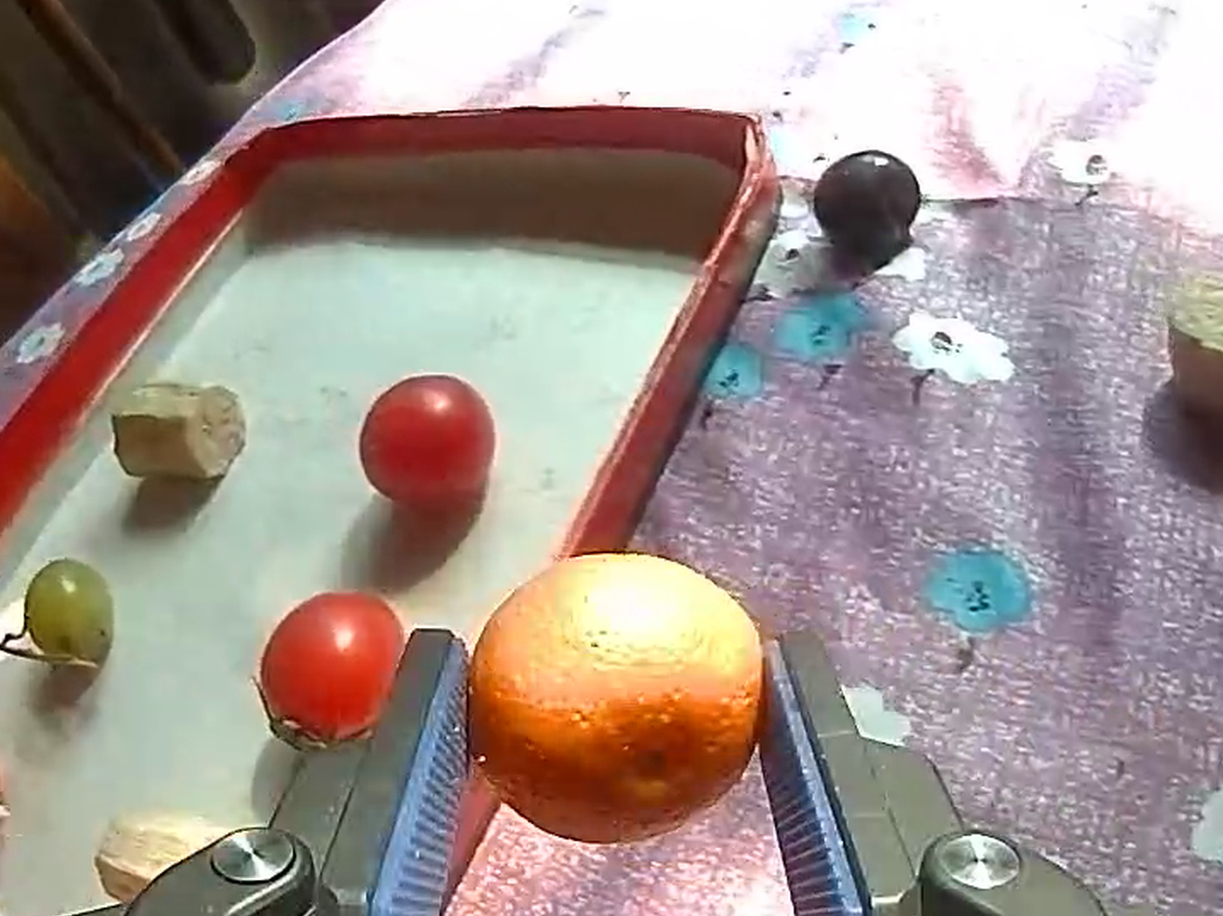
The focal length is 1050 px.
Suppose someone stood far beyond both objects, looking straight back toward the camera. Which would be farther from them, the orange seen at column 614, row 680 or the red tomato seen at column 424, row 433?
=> the orange
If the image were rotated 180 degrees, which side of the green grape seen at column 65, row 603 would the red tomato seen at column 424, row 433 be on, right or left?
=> left
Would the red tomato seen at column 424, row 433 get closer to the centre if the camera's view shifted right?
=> no
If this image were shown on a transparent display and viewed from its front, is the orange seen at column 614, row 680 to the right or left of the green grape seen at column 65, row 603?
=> right
